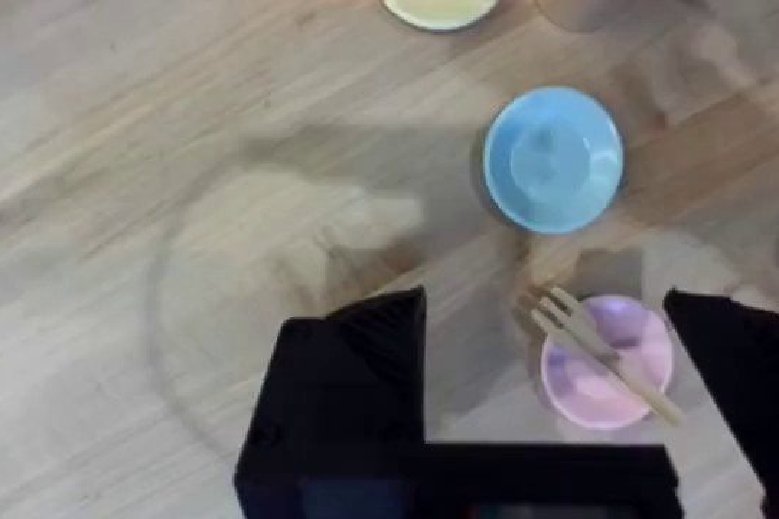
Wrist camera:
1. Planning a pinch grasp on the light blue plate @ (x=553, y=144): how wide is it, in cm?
7.9 centimeters
